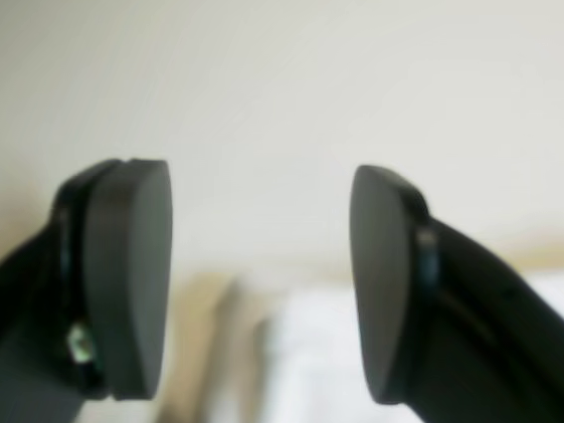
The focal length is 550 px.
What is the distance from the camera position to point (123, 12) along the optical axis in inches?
13.37

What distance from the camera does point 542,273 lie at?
10.41 inches

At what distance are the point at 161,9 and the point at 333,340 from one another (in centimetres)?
23.0

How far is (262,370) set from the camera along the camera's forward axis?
226mm

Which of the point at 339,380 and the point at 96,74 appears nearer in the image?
the point at 339,380

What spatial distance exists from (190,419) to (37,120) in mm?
178

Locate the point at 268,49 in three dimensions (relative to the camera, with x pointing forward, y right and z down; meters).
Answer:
(0.329, -0.008, -0.094)

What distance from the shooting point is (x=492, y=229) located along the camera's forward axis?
0.903 feet

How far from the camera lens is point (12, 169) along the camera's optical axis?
0.274m

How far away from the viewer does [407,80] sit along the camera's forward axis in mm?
321

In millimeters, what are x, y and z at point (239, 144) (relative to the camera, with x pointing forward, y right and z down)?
(292, -23, -35)

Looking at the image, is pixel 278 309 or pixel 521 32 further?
pixel 521 32

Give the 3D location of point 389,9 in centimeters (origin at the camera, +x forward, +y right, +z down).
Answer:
(35.1, 6.5, -12.3)

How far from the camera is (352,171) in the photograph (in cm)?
28.8

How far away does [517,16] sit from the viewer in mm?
353

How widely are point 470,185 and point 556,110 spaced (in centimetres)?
7.5

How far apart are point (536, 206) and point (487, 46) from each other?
0.110 m

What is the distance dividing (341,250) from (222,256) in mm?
56

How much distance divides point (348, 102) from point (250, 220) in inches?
3.65

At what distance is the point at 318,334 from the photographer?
234 mm

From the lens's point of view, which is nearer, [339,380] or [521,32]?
[339,380]
